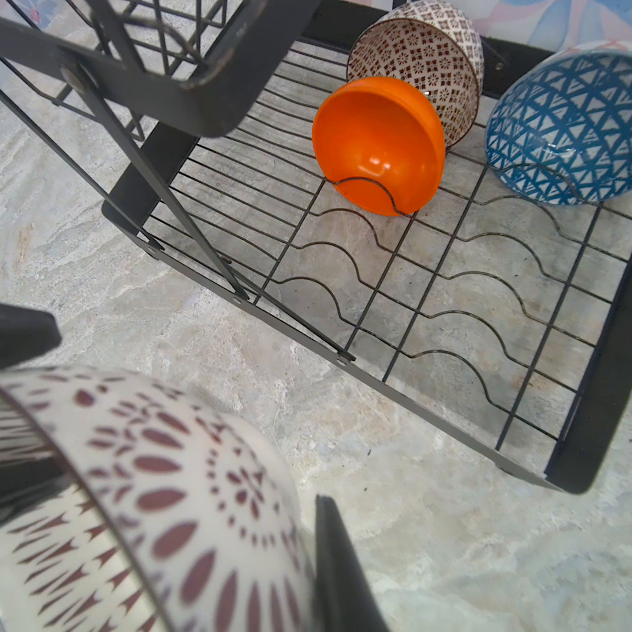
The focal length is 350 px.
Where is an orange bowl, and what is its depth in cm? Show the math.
Position in the image: (375, 135)
Edge pixels: (378, 77), (378, 213)
Size in the image = 213 - 77 = 136 px
True size ≈ 11.0 cm
Depth = focal length · true size / size in the image = 350 · 11.0 / 136 = 28.3 cm
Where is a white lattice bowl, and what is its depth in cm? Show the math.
Position in the image: (421, 47)
Edge pixels: (372, 24), (480, 96)
Size in the image = √((480 - 372)² + (96 - 24)²) = 130 px
True size ≈ 9.4 cm
Depth = focal length · true size / size in the image = 350 · 9.4 / 130 = 25.3 cm
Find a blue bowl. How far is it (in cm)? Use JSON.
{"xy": [586, 128], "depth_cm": 28.7}
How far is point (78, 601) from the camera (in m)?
0.109
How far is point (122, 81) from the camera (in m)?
0.100
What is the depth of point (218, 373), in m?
0.331
